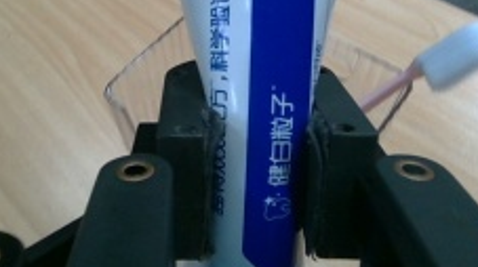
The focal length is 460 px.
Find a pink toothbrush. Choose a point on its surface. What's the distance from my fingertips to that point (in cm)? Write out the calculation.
Where the fingertips would meet: pixel (241, 97), depth ≈ 11.2 cm
Pink toothbrush: pixel (443, 62), depth ≈ 17.5 cm
Ahead = object depth - fingertip depth = 17.5 - 11.2 = 6.3 cm
Right of the fingertips ≈ 8.2 cm
Down from the fingertips ≈ -1.0 cm
Straight-line distance = sqrt(ahead^2 + right^2 + down^2) = sqrt(6.3^2 + 8.2^2 + (-1.0)^2) = 10.4 cm
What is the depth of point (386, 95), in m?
0.200
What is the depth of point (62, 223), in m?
0.280
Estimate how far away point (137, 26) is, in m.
0.399
